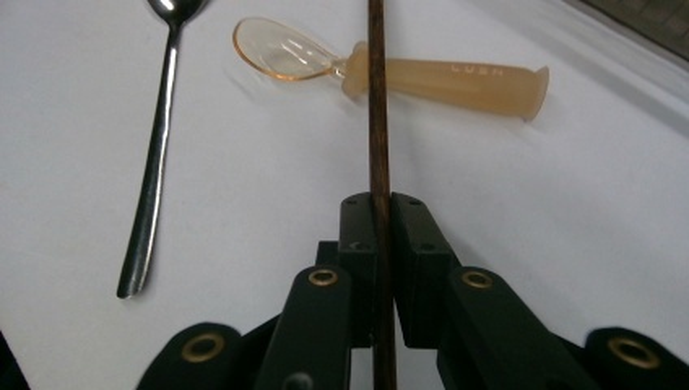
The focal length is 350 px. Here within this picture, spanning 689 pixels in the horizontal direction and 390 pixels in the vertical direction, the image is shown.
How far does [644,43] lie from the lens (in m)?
0.152

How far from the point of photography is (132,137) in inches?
5.83

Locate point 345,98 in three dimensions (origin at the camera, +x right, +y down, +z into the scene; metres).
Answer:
(0.000, -0.041, 0.149)

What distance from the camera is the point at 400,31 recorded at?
16.1 cm

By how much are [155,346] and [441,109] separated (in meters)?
0.136

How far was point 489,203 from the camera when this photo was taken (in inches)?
5.05

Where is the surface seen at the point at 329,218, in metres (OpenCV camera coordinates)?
(-0.006, 0.009, 0.130)

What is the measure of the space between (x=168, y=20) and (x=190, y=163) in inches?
3.30

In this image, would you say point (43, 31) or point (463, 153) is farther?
point (43, 31)

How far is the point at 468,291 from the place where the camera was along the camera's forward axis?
0.064 m

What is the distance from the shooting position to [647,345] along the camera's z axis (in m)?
0.053

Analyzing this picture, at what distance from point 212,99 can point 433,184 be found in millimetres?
100

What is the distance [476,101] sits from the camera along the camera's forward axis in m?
0.137

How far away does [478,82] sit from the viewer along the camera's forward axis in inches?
5.19

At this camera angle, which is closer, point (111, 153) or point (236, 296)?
point (236, 296)

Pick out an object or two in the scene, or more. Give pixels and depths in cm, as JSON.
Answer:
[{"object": "thin dark brown wooden chopstick", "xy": [376, 98], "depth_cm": 12.8}, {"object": "small translucent amber plastic spoon", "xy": [390, 69], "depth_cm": 14.3}, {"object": "white table covering", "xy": [569, 212], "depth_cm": 12.6}, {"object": "long polished metal spoon", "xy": [153, 147], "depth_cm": 14.5}]

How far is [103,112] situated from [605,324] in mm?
209

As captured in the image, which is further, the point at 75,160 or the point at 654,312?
the point at 75,160
